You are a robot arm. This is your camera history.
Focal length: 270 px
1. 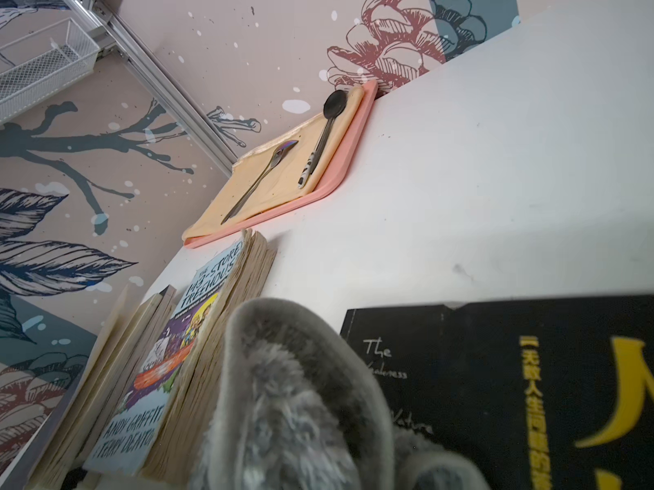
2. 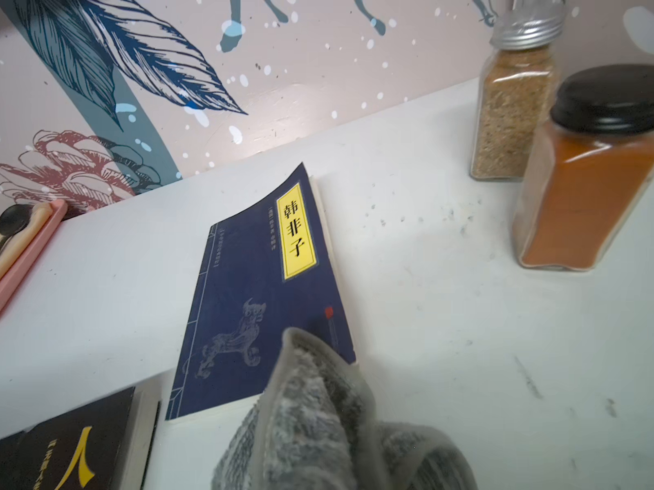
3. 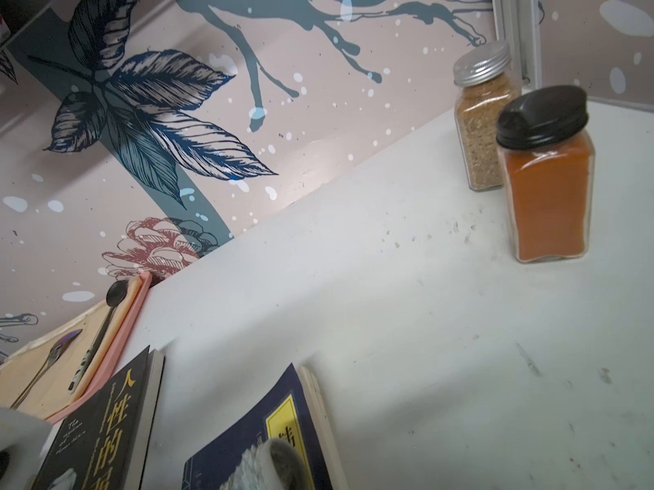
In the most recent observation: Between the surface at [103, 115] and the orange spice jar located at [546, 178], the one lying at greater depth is the surface at [103, 115].
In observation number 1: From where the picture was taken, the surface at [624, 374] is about 3.2 inches away.
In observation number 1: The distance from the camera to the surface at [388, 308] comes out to 5.5 inches.
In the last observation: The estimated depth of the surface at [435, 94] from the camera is 17.4 inches.
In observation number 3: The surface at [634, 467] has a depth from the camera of 4.9 inches.
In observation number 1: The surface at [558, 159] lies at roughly 6.1 inches from the camera.
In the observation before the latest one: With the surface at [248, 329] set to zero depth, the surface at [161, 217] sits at 6.8 inches.
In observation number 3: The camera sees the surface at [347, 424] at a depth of 7.0 inches.
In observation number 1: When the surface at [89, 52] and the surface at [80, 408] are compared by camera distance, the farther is the surface at [89, 52].
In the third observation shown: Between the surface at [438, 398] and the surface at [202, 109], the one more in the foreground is the surface at [438, 398].
